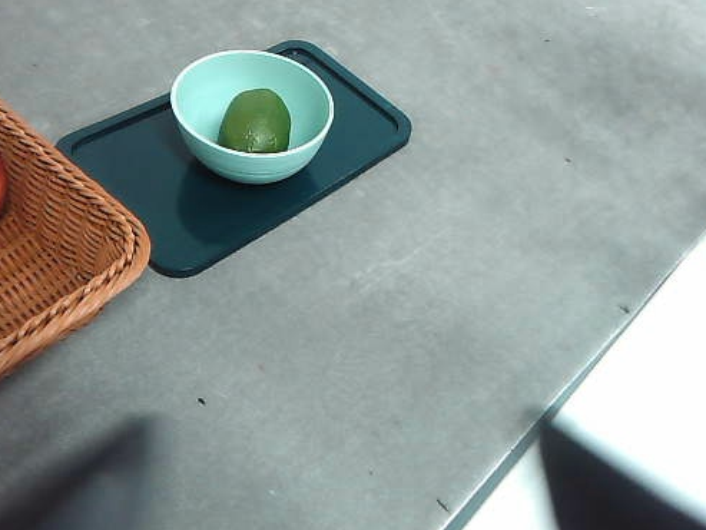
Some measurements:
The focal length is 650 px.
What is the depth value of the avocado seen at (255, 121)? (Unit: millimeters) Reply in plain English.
The z-distance from the camera to the avocado seen at (255, 121) is 502 mm.

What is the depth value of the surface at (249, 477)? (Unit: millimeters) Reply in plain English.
The z-distance from the camera to the surface at (249, 477) is 380 mm.

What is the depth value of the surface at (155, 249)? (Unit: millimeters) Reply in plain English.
The z-distance from the camera to the surface at (155, 249) is 461 mm.

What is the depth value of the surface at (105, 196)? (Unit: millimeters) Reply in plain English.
The z-distance from the camera to the surface at (105, 196) is 409 mm.

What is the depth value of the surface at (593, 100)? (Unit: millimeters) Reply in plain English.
The z-distance from the camera to the surface at (593, 100) is 657 mm.

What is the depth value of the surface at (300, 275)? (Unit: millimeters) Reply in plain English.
The z-distance from the camera to the surface at (300, 275) is 474 mm.

